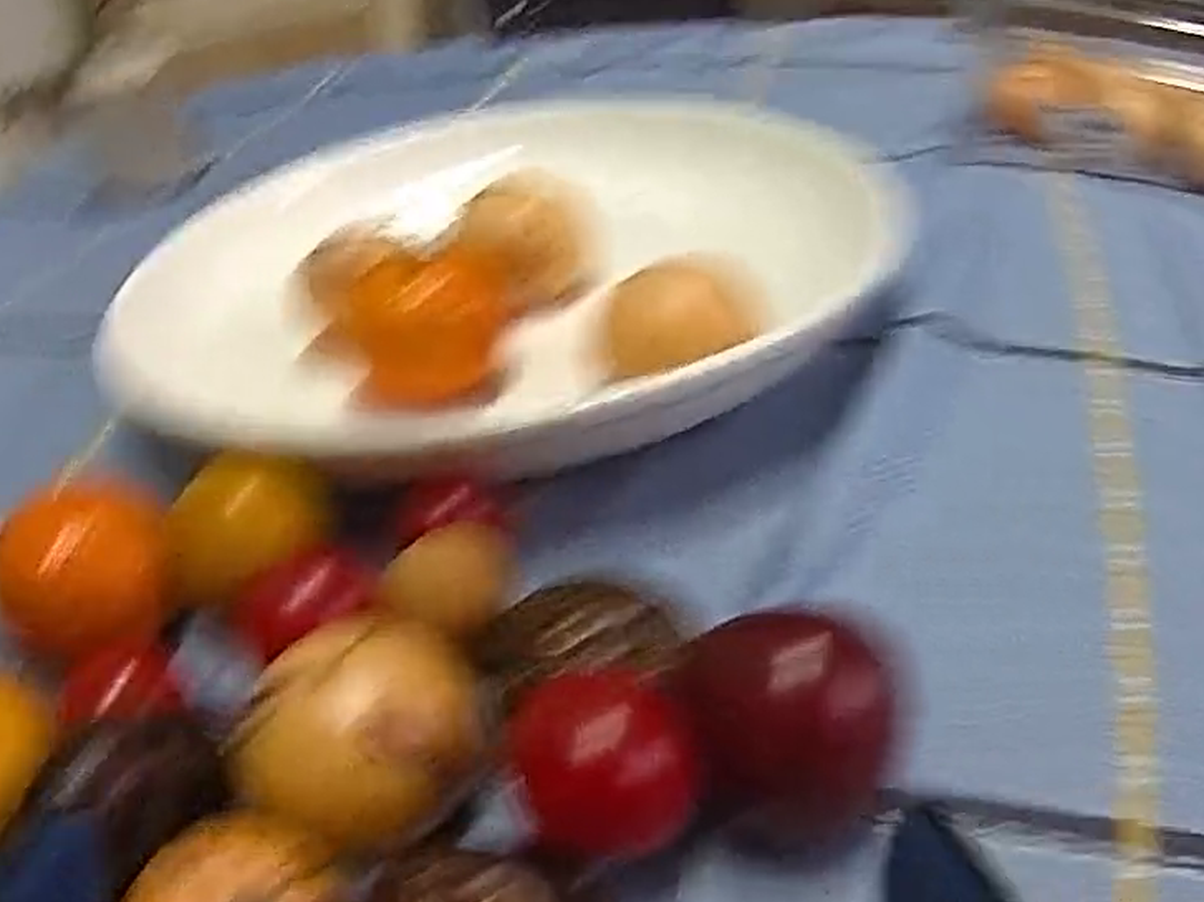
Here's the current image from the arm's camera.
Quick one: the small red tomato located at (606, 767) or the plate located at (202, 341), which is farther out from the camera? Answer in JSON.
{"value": "plate"}
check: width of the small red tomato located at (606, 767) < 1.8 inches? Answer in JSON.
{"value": true}
